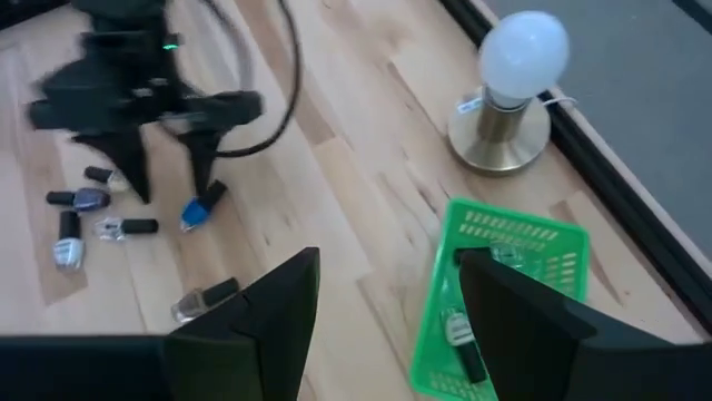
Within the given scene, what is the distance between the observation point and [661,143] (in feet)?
4.232

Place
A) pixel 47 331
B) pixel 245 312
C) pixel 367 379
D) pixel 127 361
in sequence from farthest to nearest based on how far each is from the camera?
pixel 47 331, pixel 367 379, pixel 245 312, pixel 127 361

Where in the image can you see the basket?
(539, 272)

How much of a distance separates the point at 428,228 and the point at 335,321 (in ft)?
0.411

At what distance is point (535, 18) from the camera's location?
23.9 cm

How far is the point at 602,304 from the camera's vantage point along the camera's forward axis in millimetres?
320

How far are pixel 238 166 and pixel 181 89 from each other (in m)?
0.110

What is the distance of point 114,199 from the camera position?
0.391 m

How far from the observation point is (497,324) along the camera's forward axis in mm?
82

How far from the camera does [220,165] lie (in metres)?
0.396

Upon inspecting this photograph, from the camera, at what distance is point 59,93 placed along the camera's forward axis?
0.755 feet

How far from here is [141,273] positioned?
0.361 m

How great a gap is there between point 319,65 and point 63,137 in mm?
315

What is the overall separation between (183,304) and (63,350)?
1.112 feet

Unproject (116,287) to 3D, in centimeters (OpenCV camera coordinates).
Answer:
(-24.0, 8.6, 35.8)

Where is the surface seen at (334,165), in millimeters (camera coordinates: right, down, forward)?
(-23, -39, 385)

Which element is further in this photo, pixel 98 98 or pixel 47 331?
pixel 47 331

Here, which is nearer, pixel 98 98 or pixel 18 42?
pixel 98 98
